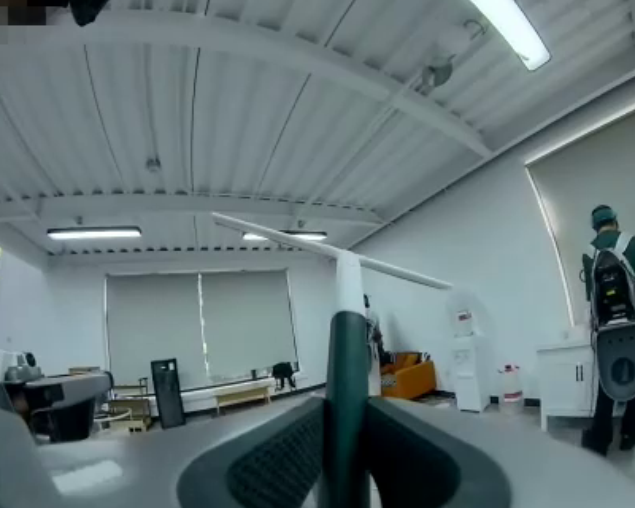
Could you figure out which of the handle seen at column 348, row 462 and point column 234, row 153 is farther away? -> point column 234, row 153
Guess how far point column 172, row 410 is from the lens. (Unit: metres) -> 3.005
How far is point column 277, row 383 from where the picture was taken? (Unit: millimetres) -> 4376
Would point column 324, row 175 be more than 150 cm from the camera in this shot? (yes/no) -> yes
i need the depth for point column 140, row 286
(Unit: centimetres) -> 400.5
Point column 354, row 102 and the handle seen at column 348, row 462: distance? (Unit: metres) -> 2.210
